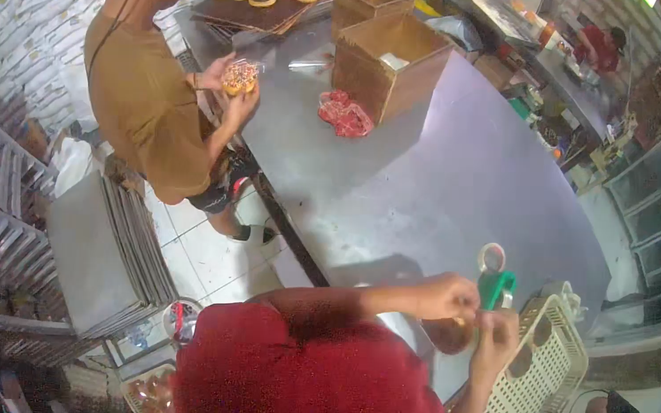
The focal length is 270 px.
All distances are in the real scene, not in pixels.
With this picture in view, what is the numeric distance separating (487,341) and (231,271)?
53.33 inches

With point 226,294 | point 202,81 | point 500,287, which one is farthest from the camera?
point 226,294

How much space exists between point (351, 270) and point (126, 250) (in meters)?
0.986

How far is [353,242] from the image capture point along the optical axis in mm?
674

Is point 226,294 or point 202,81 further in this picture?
point 226,294

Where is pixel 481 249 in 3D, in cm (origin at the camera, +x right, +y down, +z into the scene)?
(43.7, 12.9, 69.3)

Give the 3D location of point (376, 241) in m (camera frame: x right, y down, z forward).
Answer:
(0.114, 0.088, 0.675)

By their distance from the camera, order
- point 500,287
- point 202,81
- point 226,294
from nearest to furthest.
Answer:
point 500,287
point 202,81
point 226,294

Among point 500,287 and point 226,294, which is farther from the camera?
point 226,294

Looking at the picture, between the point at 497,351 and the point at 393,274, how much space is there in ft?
1.189

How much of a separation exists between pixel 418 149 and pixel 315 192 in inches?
13.11

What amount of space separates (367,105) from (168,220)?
1353 mm

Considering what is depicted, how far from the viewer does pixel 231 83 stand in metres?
0.634

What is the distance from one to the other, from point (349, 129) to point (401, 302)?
0.523m

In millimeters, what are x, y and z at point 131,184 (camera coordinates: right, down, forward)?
(-1200, -119, 1331)

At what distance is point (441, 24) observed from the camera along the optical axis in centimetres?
150.8

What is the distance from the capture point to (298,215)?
0.690 metres

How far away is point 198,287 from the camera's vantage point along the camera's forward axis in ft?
4.326

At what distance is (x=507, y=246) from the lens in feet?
2.372

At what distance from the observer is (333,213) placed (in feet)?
2.284

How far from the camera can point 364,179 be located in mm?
734

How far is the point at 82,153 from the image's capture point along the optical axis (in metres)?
1.124
